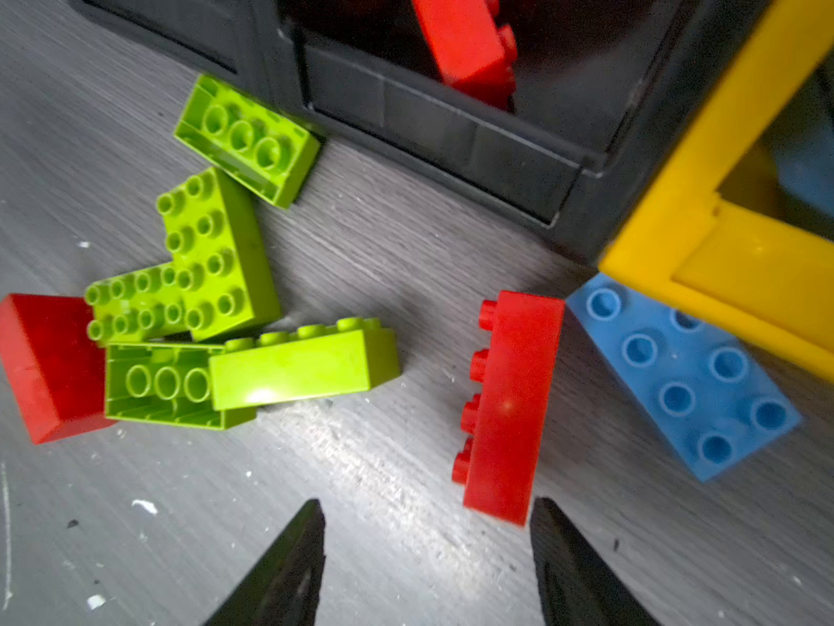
<question>Supposing the image were spun a quarter turn twice, would the blue brick located at (683, 380) lie to the left or right of the red brick located at (510, 406)? Format: JSON</question>
<answer>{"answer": "left"}</answer>
<question>In a horizontally flipped copy of this photo, is the blue brick located at (683, 380) to the right or left of the red brick located at (510, 406)? Format: JSON</question>
<answer>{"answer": "left"}</answer>
